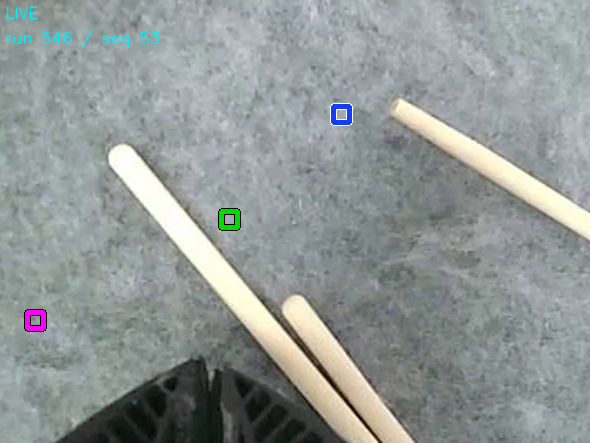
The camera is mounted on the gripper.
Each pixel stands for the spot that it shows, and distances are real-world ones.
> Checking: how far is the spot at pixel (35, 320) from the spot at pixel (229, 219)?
4.4 cm
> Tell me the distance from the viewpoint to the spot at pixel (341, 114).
17.5 cm
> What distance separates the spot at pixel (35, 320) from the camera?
13.9 cm
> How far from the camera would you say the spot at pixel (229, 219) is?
15.9 cm
